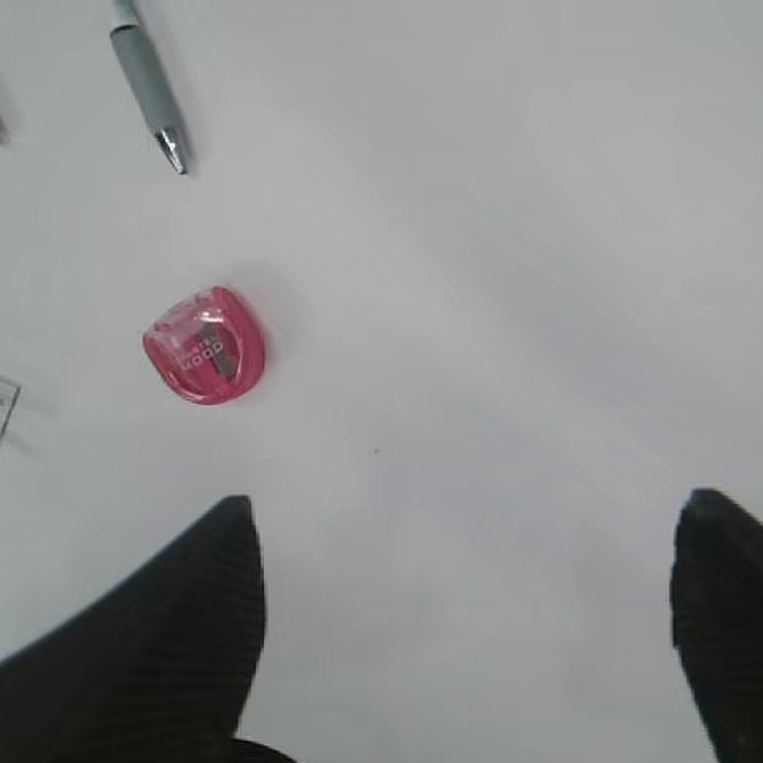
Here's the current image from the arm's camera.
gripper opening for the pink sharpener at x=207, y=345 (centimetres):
3.9
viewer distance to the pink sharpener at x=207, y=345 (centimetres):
28.7
